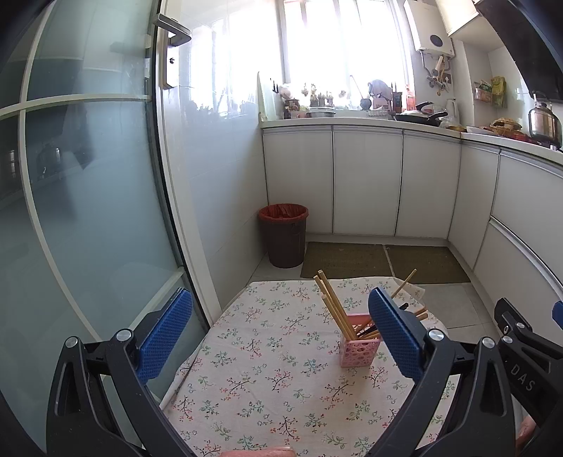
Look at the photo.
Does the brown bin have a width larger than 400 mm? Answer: no
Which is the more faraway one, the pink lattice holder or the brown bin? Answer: brown bin
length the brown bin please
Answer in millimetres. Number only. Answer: 373
